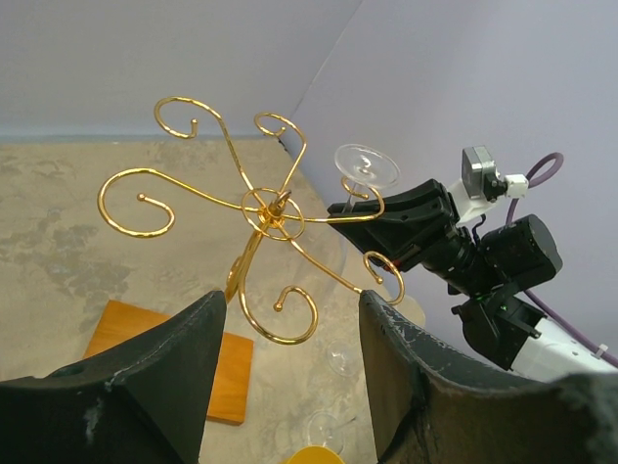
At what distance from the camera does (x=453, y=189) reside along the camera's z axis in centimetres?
41.1

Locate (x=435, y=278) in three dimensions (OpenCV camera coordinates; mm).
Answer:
(271, 99, 808)

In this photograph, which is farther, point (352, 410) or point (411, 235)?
point (352, 410)

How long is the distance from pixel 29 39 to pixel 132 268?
34.9 centimetres

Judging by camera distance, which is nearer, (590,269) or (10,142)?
(10,142)

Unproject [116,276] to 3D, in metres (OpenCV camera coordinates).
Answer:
(-0.278, 0.065, 0.550)

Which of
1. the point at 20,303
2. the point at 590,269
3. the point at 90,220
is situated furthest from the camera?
the point at 590,269

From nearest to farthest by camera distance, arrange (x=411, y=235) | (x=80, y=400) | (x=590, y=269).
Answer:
(x=80, y=400), (x=411, y=235), (x=590, y=269)

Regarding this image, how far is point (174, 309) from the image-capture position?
565mm

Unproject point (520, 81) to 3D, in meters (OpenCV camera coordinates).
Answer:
(0.368, -0.260, 0.651)

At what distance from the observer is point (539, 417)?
0.127ft

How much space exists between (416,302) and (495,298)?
1.486 feet

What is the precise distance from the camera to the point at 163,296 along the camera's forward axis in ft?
1.87

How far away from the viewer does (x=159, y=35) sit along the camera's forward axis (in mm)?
634

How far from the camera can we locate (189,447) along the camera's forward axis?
10.2 centimetres

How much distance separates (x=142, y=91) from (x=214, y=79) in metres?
0.14

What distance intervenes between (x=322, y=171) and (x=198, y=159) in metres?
0.32

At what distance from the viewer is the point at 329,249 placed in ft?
2.73

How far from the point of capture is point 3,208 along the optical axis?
0.53m

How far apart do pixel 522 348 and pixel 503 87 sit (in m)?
0.48

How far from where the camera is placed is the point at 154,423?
7.8cm

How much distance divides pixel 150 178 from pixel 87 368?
679 mm

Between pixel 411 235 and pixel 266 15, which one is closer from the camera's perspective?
pixel 411 235
